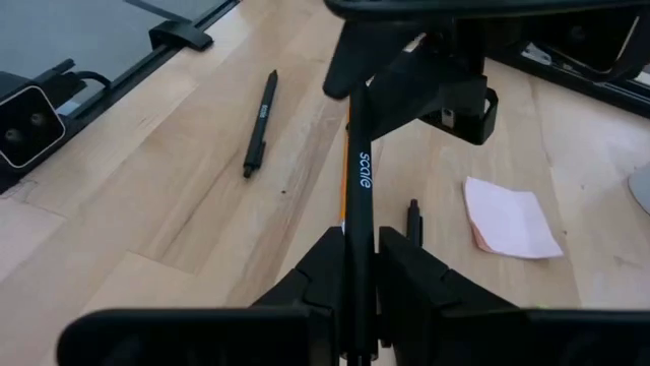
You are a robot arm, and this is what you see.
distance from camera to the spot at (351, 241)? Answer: roughly 0.10 m
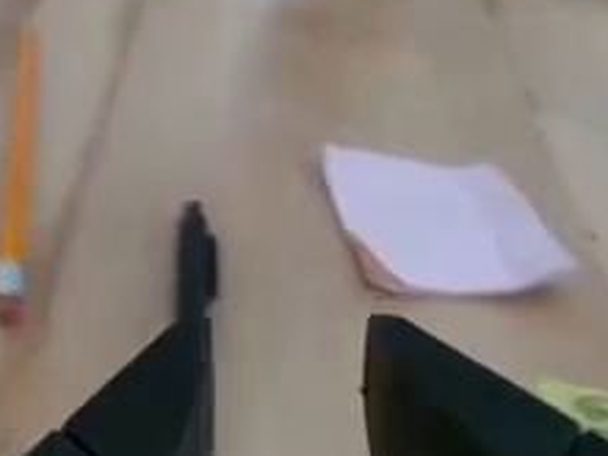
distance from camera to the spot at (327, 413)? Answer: roughly 0.25 m
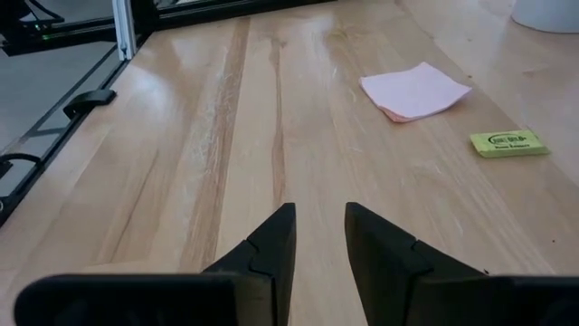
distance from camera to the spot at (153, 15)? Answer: roughly 0.51 m
